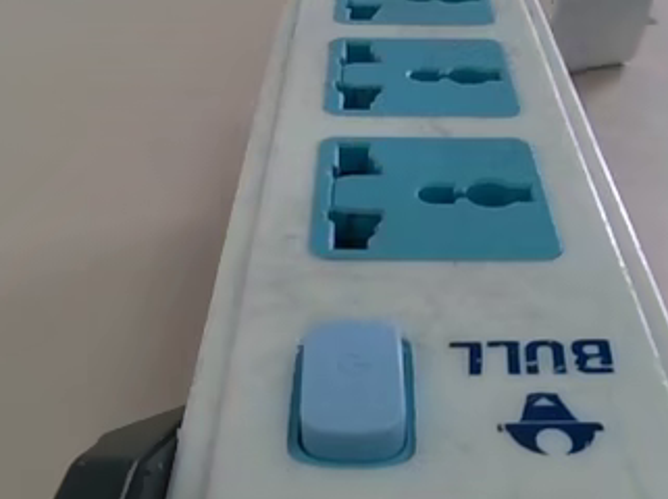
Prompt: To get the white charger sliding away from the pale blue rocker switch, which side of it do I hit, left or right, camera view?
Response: Left

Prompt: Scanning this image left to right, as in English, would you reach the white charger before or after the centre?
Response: After

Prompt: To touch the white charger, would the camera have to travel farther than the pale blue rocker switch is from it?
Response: Yes

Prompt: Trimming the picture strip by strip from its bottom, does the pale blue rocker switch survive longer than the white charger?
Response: No

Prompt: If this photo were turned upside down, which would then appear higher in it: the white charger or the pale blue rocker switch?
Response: The pale blue rocker switch

